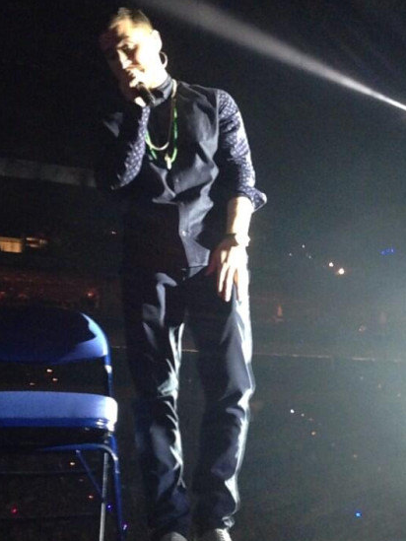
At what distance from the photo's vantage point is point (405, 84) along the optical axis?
438 centimetres

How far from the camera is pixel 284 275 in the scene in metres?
3.93

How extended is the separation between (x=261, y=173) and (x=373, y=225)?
2.74 ft

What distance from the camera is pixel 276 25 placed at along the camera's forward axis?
392cm

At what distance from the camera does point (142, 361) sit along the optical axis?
172cm

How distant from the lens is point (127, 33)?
5.72ft

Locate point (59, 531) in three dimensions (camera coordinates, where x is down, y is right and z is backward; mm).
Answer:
(1069, -587, -2733)

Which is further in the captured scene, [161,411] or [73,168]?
[73,168]

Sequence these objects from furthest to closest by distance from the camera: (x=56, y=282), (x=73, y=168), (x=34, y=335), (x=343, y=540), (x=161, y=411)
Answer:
(x=73, y=168) → (x=56, y=282) → (x=343, y=540) → (x=34, y=335) → (x=161, y=411)

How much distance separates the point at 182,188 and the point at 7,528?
1715 mm

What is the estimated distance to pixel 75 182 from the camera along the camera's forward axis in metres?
4.20

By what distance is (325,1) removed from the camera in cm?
370

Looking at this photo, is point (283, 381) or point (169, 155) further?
point (283, 381)

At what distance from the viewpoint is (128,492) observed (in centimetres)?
302

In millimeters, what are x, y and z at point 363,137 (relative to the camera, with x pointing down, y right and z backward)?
(-917, 1103, -4619)

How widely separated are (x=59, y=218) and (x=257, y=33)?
1.60 m

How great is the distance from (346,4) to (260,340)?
193 centimetres

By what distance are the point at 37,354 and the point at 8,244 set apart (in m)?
1.72

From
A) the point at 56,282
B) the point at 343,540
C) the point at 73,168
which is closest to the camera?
the point at 343,540

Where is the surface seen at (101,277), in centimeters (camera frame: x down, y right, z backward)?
(3, -51, -337)

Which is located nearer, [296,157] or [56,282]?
[56,282]

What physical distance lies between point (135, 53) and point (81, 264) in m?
1.94

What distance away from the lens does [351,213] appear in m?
4.59
